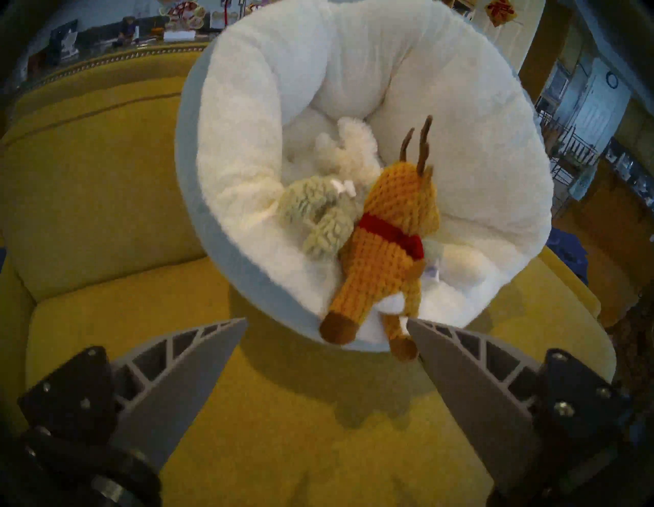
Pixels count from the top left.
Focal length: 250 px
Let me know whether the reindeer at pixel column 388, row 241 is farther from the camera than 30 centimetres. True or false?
False
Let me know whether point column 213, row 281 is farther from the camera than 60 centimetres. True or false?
False
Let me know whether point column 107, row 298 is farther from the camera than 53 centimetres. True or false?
False
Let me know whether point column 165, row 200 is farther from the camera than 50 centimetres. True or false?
False
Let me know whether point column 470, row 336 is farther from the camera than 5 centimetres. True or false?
True
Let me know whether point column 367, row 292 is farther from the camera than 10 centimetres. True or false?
True
